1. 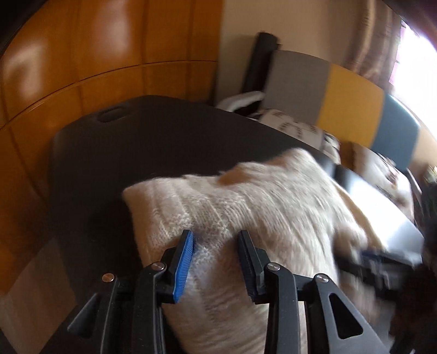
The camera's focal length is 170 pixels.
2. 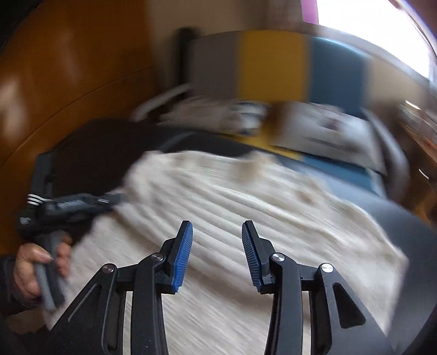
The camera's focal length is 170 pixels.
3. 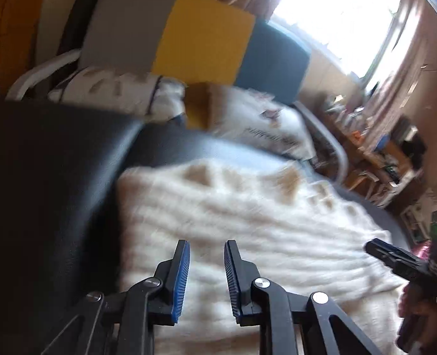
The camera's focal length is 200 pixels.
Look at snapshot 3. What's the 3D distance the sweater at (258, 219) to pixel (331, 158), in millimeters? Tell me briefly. I'd say 722mm.
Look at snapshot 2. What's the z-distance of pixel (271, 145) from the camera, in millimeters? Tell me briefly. It's 664mm away.
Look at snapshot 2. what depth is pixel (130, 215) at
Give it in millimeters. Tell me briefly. Looks like 210mm.
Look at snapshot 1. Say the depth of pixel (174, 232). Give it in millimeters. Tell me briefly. Maybe 104mm.
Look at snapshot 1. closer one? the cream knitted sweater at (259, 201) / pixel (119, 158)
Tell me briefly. Pretty sure it's the cream knitted sweater at (259, 201).
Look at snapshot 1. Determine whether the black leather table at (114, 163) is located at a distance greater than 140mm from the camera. yes
